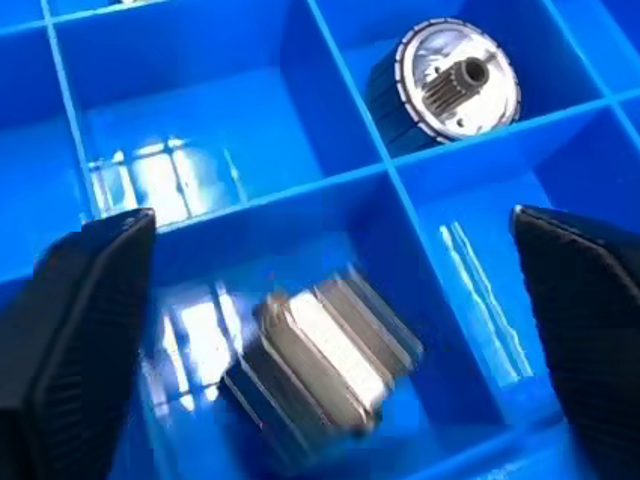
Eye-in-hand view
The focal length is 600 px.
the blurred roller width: 3.3 centimeters
